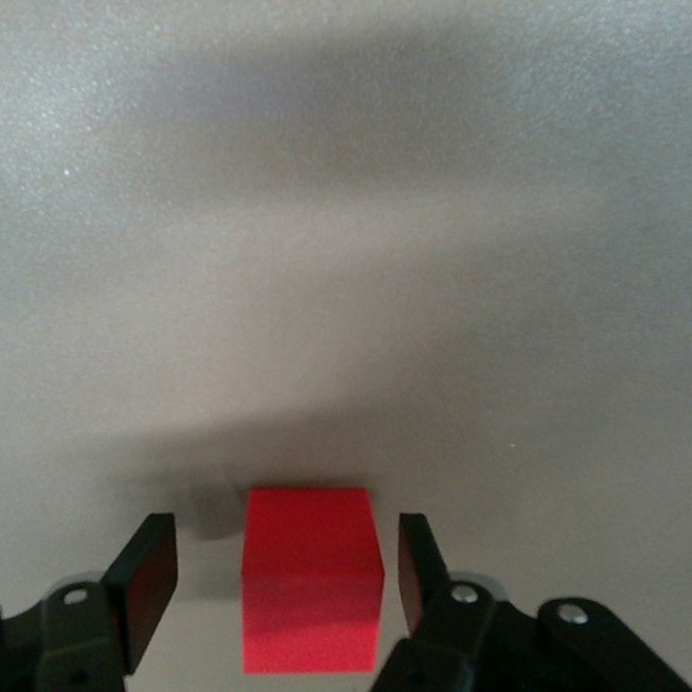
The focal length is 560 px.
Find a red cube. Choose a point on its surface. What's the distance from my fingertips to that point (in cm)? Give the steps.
Where the fingertips would meet: pixel (286, 563), depth ≈ 16.4 cm
Red cube: pixel (312, 573), depth ≈ 13.5 cm
Ahead = object depth - fingertip depth = 13.5 - 16.4 = -2.9 cm
Right of the fingertips ≈ 0.8 cm
Down from the fingertips ≈ -0.9 cm
Total distance = √(ahead² + right² + down²) = √((-2.9)² + 0.8² + (-0.9)²) = 3.1 cm
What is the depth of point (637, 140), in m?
0.130
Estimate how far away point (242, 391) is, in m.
0.151
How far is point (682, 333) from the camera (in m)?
0.149
